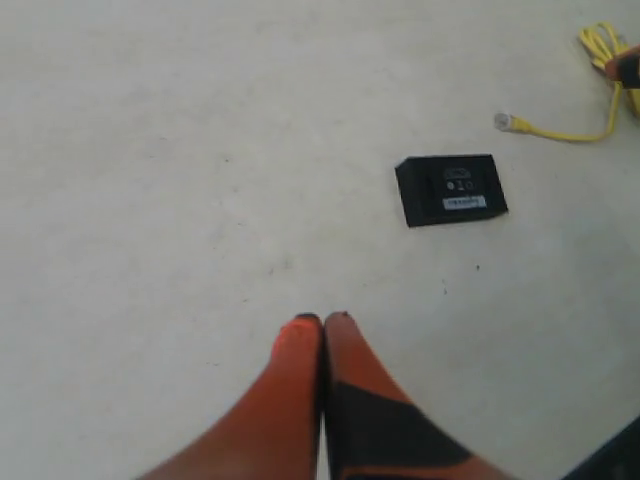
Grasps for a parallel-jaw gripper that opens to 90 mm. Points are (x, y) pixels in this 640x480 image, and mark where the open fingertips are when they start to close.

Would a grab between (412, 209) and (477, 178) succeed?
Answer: No

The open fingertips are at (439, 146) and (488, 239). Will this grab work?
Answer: Yes

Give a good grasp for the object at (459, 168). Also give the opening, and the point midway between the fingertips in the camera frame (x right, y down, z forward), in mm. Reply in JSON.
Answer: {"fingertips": [[435, 151], [457, 236]], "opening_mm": 75, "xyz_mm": [106, -20, 409]}

